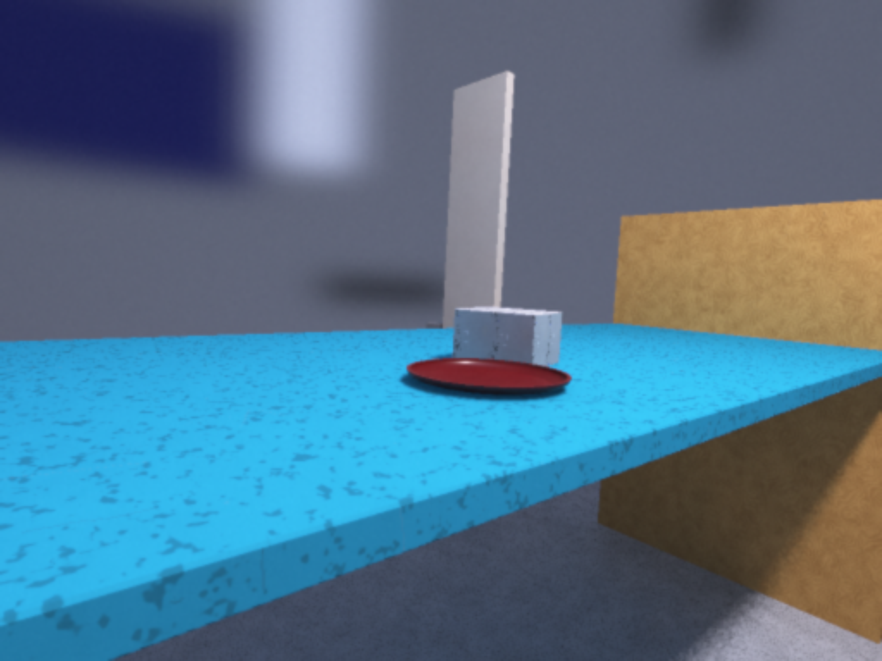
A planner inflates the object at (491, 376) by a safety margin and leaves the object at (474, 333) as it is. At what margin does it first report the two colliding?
0.020m
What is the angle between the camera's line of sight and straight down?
85 degrees
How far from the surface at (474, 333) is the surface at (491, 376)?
0.121m
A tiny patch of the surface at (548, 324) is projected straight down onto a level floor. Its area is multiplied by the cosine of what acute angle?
90 degrees
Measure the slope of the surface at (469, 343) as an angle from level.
90 degrees
